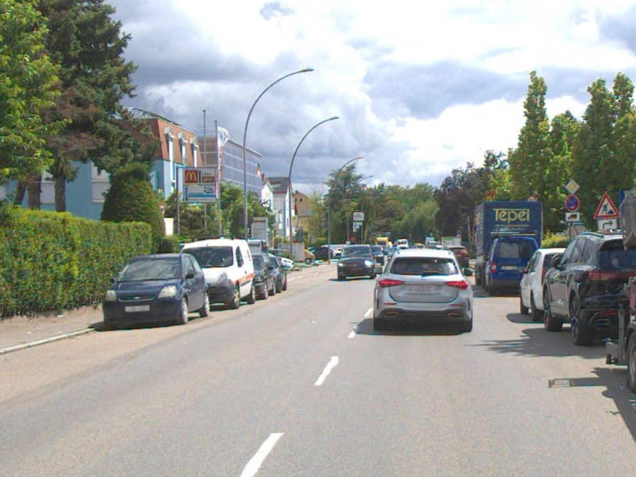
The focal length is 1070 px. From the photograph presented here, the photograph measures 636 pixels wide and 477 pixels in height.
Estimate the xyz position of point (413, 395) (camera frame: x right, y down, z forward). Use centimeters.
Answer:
(98, 155, 1102)

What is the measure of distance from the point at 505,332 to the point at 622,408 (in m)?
9.09

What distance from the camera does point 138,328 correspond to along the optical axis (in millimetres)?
22459

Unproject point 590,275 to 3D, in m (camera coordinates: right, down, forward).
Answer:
(4.19, 0.54, 16.14)

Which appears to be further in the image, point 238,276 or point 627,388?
point 238,276

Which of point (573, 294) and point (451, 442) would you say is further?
point (573, 294)

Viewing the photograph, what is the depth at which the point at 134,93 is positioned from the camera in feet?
131

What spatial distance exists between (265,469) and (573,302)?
34.7 ft

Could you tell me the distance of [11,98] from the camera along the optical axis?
66.3 ft

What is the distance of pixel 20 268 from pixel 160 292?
125 inches

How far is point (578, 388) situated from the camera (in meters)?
11.5

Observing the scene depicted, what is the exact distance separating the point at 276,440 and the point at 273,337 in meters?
10.0

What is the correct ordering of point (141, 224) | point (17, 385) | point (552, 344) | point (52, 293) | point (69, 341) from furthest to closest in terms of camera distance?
1. point (141, 224)
2. point (52, 293)
3. point (69, 341)
4. point (552, 344)
5. point (17, 385)

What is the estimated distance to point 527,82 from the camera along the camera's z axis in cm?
5859

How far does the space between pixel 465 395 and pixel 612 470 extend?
12.4ft

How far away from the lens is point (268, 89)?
5445 cm

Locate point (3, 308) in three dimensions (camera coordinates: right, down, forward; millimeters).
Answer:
(-6425, 1373, 22898)

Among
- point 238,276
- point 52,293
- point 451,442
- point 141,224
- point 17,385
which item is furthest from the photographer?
point 141,224

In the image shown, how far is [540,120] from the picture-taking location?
5857cm

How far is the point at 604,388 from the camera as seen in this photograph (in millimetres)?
11327

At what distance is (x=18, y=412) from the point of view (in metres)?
10.5

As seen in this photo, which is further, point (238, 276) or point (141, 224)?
point (141, 224)

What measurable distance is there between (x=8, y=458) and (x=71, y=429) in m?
1.18
